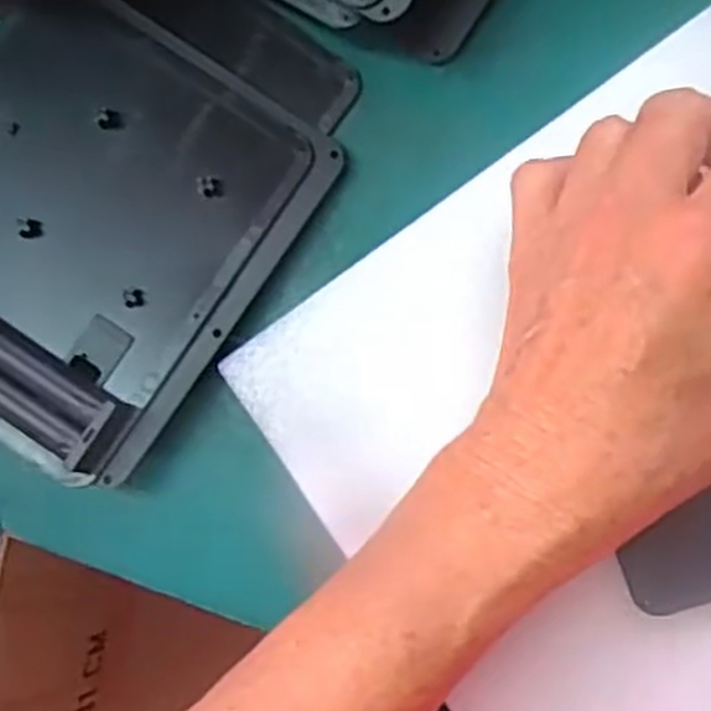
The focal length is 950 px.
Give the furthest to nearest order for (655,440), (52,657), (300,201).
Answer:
(52,657) → (300,201) → (655,440)

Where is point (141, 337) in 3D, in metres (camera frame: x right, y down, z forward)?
(-0.068, -0.005, 0.309)

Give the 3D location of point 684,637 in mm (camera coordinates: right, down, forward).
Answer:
(101, 87, 285)

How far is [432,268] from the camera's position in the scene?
11.93 inches

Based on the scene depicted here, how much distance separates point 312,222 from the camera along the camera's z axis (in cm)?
31.9

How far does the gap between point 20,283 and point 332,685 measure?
0.163m

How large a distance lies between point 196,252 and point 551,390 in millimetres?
132

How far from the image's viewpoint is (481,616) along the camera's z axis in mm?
234

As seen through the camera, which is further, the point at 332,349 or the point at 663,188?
the point at 332,349

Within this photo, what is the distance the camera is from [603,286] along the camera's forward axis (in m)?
0.239

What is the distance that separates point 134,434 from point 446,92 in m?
0.152

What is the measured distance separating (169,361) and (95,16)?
117 millimetres

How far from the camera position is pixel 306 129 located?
31.7cm

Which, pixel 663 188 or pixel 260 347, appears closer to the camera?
pixel 663 188

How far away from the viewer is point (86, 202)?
0.317 metres

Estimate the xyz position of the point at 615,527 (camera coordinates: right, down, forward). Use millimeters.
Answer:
(64, 42, 230)

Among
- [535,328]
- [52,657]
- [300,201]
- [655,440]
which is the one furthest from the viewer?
[52,657]

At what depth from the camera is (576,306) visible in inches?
9.58

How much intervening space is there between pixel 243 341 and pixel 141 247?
1.76 inches

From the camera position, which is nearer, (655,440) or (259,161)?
(655,440)

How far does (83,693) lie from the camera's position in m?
0.519

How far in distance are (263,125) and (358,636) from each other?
167 millimetres

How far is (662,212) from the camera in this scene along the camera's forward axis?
23.7 cm
